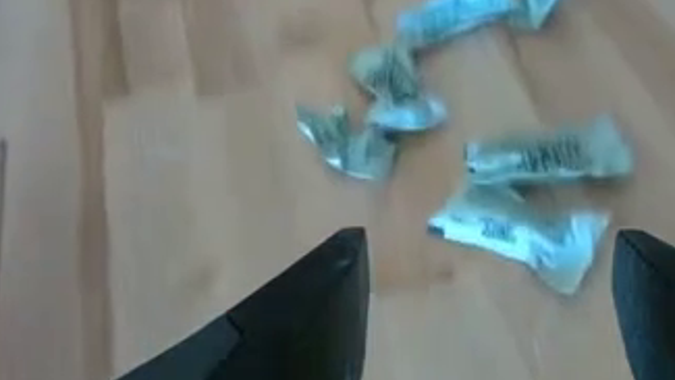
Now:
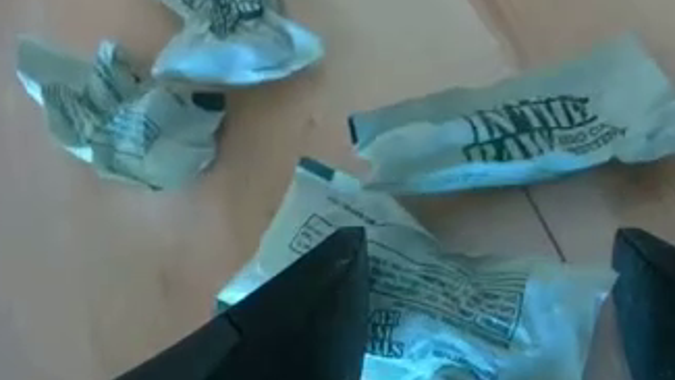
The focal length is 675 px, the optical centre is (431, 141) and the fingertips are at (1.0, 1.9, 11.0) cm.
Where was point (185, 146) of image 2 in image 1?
[384, 160]
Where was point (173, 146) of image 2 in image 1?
[379, 160]
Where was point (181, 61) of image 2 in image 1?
[377, 117]
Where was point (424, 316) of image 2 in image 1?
[524, 227]
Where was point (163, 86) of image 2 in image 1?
[370, 129]
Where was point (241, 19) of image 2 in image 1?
[405, 97]
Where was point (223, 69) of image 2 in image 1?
[398, 122]
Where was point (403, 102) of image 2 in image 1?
[489, 142]
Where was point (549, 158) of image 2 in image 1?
[557, 172]
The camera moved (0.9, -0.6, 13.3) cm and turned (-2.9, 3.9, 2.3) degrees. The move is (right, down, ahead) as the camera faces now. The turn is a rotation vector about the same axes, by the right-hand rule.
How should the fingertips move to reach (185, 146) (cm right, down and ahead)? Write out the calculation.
Match in image 1: (384, 160)
Lens distortion: small
Without the rotation = (384, 160) rotated by (2.9, -3.9, -2.3) degrees = (338, 129)
Disparity in x = 338 − 185 = 153 px
Pixels from centre = 338 − 431 = -93 px
Depth = (focal length × move right − pixels from centre × move ahead) / disparity = (675 × 0.9 − (-93) × 13.3) / 153 = (607.5 − (-1236.9)) / 153 = 1844.4 / 153 = 12.1 cm
Right of the camera = (x − centre x) × depth / focal length = (185 − 431) × 12.1 / 675 = -4.4 cm
Down from the camera = (y − centre y) × depth / focal length = (146 − 141) × 12.1 / 675 = 0.1 cm
Offset = (right, down, depth) − fingertips = (-4.4, 0.1, 12.1) − (1.0, 1.9, 11.0) = (-5.4, -1.8, 1.1) cm
Would the fingertips close on that exact spot? no
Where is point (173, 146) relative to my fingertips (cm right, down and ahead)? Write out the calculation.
Match in image 1: (379, 160)
Lens distortion: small
Without the rotation = (379, 160) rotated by (2.9, -3.9, -2.3) degrees = (333, 129)
Disparity in x = 333 − 173 = 160 px
Pixels from centre = 333 − 431 = -98 px
Depth = (focal length × move right − pixels from centre × move ahead) / disparity = (675 × 0.9 − (-98) × 13.3) / 160 = (607.5 − (-1303.4)) / 160 = 1910.9 / 160 = 11.9 cm
Right of the camera = (x − centre x) × depth / focal length = (173 − 431) × 11.9 / 675 = -4.5 cm
Down from the camera = (y − centre y) × depth / focal length = (146 − 141) × 11.9 / 675 = 0.1 cm
Offset = (right, down, depth) − fingertips = (-4.5, 0.1, 11.9) − (1.0, 1.9, 11.0) = (-5.5, -1.8, 0.9) cm
Would the fingertips close on that exact spot? no
